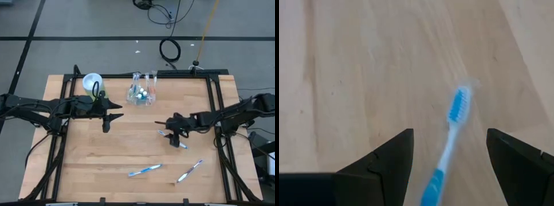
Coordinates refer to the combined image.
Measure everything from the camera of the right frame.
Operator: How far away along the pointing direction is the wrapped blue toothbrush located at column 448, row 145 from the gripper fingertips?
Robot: 26 mm or so.
